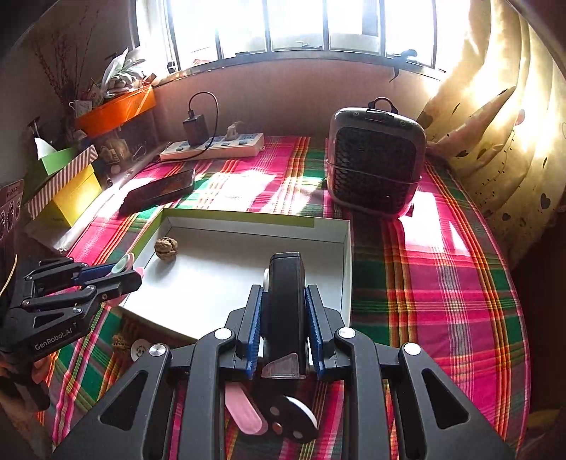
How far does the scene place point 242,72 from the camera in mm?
435

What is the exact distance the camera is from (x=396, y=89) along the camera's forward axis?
37.7 centimetres

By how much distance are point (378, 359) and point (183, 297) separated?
0.204m

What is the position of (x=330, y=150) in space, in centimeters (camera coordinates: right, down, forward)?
(6.0, -10.6, 24.6)

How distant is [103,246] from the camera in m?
0.278

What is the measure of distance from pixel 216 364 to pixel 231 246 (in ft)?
0.647

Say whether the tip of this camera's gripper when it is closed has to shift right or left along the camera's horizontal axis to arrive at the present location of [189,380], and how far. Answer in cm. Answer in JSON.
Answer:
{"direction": "left", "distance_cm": 3.0}

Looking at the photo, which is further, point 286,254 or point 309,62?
point 309,62

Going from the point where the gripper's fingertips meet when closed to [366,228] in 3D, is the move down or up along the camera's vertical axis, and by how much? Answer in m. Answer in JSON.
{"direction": "up", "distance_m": 0.047}

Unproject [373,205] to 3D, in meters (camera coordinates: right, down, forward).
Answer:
(0.115, -0.039, 0.252)

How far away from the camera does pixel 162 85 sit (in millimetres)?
475

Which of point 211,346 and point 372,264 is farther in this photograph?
point 372,264

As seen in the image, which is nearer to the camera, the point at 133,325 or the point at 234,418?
the point at 234,418

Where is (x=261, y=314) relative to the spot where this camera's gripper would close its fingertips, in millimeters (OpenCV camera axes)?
(-11, 3, -22)

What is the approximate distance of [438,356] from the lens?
14.1cm

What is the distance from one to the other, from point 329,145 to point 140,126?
1.906 ft

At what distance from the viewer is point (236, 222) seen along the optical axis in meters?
0.255

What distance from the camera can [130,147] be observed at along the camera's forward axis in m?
0.480

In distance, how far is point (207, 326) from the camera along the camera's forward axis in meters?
0.186

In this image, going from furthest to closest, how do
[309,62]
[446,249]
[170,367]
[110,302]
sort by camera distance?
[309,62]
[446,249]
[110,302]
[170,367]

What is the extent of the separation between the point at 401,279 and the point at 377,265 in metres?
0.032

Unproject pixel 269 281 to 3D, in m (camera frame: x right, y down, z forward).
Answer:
(-0.007, 0.025, 0.120)

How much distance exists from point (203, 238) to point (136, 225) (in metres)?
0.148

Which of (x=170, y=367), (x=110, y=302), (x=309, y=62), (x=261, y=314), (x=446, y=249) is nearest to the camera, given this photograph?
(x=170, y=367)

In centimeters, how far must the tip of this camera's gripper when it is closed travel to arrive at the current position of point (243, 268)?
11.0

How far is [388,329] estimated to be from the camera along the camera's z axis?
0.561 feet

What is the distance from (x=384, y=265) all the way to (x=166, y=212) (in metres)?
0.283
